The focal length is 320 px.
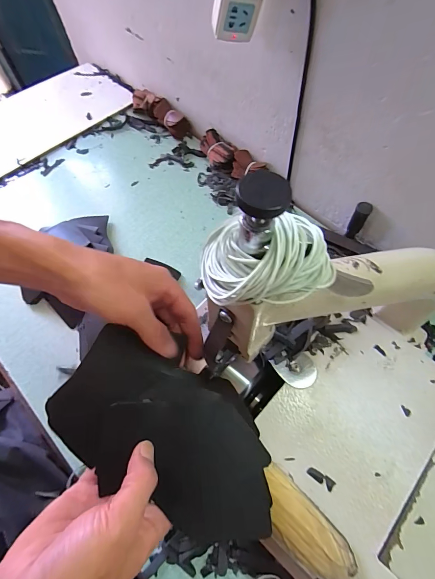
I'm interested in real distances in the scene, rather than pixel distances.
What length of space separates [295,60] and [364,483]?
0.53 metres

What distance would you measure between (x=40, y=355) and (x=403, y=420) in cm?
47.0

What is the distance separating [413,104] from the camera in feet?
1.26

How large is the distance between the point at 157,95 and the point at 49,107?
27.8 cm

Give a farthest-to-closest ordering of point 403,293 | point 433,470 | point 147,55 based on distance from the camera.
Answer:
point 147,55, point 433,470, point 403,293

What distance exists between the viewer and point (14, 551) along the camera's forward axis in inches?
8.20

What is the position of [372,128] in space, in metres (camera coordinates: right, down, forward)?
(0.208, -0.217, 0.434)

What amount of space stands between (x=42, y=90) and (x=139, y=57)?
26.7cm

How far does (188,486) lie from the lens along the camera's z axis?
0.858 feet

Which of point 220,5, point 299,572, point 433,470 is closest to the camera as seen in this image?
point 433,470

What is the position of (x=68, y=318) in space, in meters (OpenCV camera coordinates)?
(-0.235, 0.045, 0.508)

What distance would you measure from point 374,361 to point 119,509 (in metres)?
0.26

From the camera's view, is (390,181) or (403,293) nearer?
(403,293)

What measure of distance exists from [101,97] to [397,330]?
32.47 inches

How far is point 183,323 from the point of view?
314 millimetres

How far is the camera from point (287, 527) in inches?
10.33

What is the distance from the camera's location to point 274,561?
35.8cm

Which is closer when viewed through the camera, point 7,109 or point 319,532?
point 319,532

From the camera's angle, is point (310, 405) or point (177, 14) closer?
point (310, 405)

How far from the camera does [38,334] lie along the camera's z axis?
0.49m

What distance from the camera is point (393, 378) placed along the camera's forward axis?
316 mm

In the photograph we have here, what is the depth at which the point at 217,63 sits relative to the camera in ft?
1.88

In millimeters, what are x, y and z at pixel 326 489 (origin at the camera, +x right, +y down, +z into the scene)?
(91, 167, 269)
